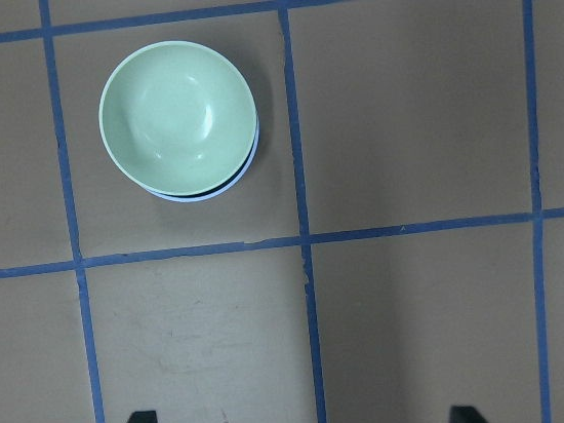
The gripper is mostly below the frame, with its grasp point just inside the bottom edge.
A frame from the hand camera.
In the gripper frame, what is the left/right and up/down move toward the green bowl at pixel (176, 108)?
It's 101 mm to the left and 160 mm up in the gripper's frame.

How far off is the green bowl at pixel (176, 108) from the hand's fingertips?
About 384 mm from the green bowl.

